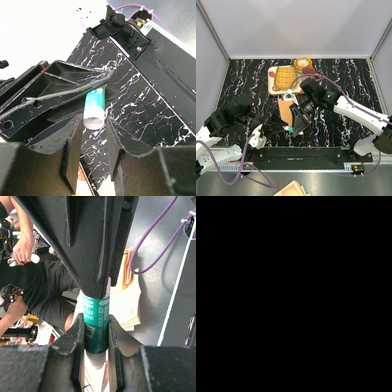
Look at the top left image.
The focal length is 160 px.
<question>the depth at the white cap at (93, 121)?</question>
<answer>It's 139 mm away.</answer>
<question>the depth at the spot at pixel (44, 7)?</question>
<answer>It's 656 mm away.</answer>
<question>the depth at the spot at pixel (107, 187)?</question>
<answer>It's 493 mm away.</answer>
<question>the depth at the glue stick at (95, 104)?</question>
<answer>It's 143 mm away.</answer>
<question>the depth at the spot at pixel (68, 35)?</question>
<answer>It's 783 mm away.</answer>
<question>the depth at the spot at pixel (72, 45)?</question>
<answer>It's 797 mm away.</answer>
